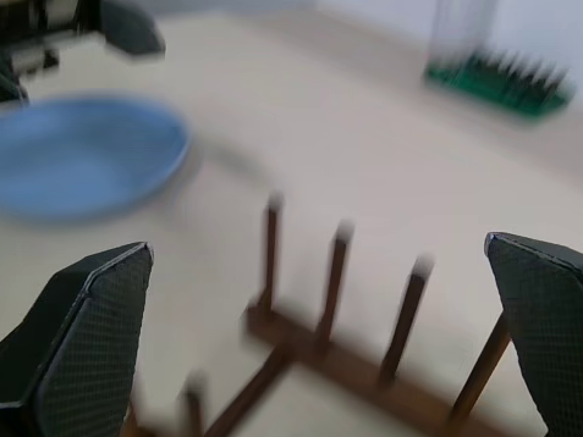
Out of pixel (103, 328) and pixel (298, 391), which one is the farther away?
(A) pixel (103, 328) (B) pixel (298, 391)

(B) pixel (298, 391)

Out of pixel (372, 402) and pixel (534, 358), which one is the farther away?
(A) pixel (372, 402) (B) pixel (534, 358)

(A) pixel (372, 402)

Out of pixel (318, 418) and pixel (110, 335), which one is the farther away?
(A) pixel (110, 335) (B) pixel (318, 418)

(B) pixel (318, 418)

